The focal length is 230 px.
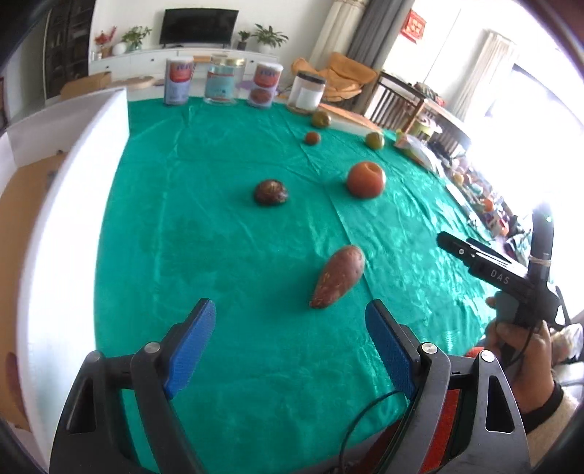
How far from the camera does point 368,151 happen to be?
1.688 ft

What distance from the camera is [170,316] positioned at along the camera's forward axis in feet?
0.576

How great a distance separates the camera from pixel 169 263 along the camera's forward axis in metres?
0.205

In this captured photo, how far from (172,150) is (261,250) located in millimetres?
232

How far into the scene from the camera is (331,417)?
6.25 inches

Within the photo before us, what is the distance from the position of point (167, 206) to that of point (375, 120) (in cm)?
252.5

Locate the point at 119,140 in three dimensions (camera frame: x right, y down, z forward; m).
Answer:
(-0.264, -0.158, 0.252)

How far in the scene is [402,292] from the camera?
0.272m

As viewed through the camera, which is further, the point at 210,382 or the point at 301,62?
the point at 301,62

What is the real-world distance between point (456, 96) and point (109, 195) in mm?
3929

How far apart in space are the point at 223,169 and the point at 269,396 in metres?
0.294

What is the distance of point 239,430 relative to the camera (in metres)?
0.134

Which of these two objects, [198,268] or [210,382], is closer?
[210,382]

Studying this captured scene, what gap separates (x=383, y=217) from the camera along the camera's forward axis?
359 millimetres

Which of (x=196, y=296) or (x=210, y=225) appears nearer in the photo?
(x=196, y=296)

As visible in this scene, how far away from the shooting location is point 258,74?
423mm

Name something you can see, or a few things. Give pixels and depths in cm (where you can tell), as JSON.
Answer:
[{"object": "white-walled box", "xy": [66, 204]}, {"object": "dark wrinkled fruit", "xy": [271, 192], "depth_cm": 28.1}]

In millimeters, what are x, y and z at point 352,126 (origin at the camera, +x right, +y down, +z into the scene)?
(173, -315, 545)
